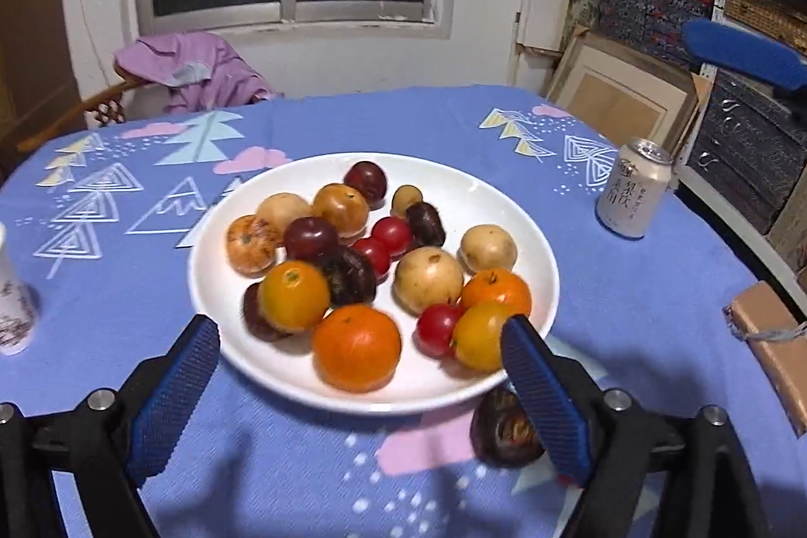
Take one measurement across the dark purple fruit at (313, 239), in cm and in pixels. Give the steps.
Physical span: about 3.8 cm
Edge pixels: (283, 239), (339, 239)
Apparent span = 339 - 283 = 56 px
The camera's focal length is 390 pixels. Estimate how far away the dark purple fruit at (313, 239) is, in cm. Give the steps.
Distance = focal length * physical span / apparent span = 390 * 3.8 / 56 = 26.5 cm
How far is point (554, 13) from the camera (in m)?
1.27
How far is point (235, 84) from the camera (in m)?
0.91
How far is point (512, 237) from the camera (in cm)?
29.8
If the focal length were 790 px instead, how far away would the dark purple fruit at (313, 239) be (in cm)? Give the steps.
Distance = focal length * physical span / apparent span = 790 * 3.8 / 56 = 53.6 cm
